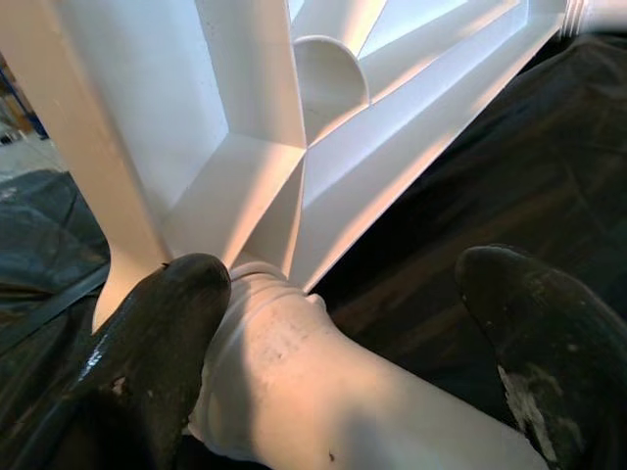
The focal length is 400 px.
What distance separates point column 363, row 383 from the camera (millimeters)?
88 mm

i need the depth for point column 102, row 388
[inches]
2 in

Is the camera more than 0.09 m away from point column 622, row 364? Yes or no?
No

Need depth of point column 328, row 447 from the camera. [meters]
0.08 m

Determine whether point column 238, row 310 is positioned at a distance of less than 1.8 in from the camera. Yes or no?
No

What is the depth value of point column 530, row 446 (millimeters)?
72 mm

